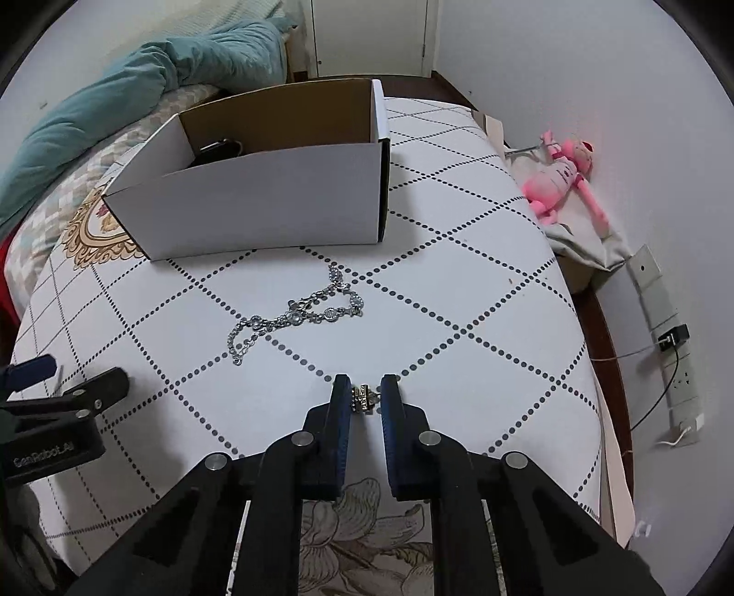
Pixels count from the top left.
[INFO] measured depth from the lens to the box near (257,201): 13.3 centimetres
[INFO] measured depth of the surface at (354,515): 10.0 centimetres
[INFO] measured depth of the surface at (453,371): 13.1 centimetres
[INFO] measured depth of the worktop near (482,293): 15.2 centimetres
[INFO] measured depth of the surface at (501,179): 20.4 centimetres
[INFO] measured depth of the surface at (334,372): 13.2 centimetres
